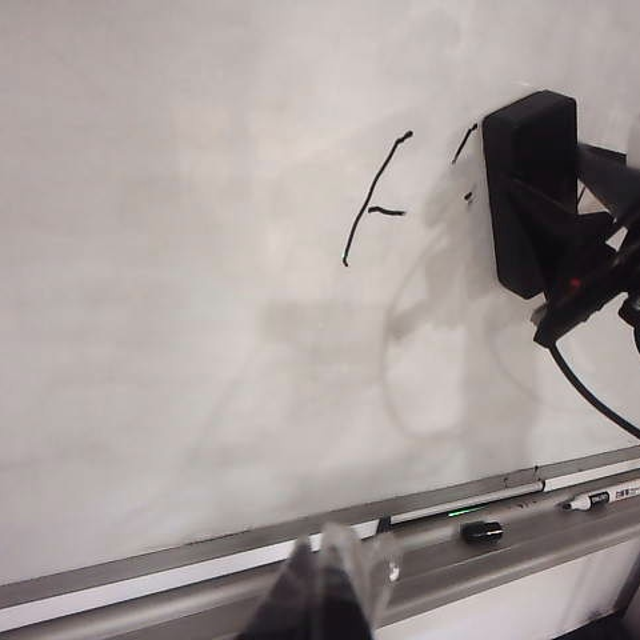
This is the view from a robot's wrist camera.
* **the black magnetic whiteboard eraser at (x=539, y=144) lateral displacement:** right by 0.10 m
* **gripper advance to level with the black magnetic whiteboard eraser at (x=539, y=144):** 0.29 m
